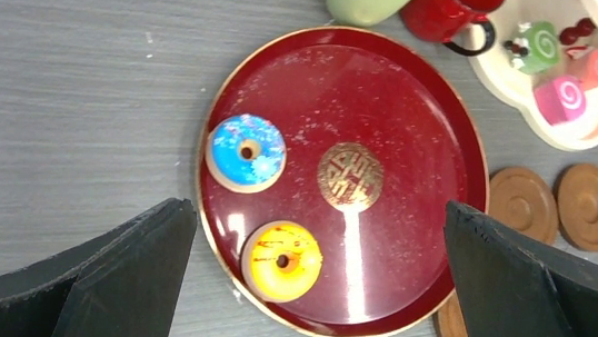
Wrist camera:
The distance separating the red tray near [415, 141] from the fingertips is 34 centimetres.
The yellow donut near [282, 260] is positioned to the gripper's left.
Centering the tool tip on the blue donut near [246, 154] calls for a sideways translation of 7 centimetres to the left.
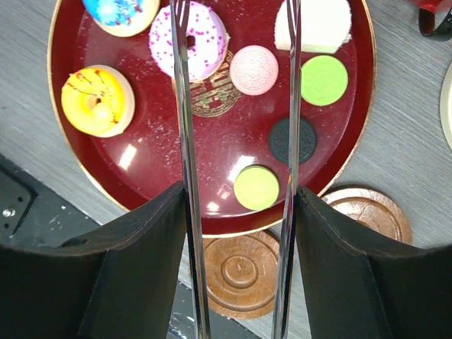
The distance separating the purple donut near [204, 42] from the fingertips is 16 centimetres.
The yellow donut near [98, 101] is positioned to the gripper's left.
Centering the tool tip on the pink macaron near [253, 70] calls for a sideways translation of 1 centimetre to the right.
